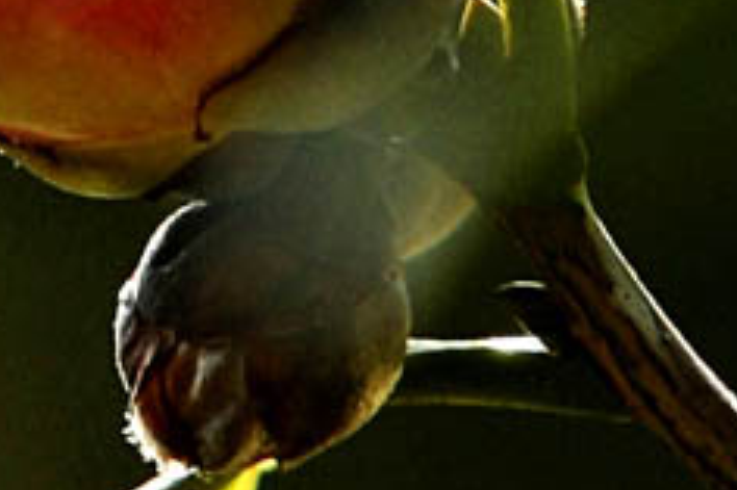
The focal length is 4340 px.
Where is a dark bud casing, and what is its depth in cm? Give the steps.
Location: (267, 313)
Edge pixels: (154, 460), (385, 157)
Size in the image = sqrt((385 - 154)^2 + (460 - 157)^2) = 381 px
True size ≈ 1.9 cm
Depth = focal length * true size / size in the image = 4340 * 1.9 / 381 = 21.6 cm
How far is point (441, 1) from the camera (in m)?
0.213
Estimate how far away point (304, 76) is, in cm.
21.1
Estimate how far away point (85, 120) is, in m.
0.207
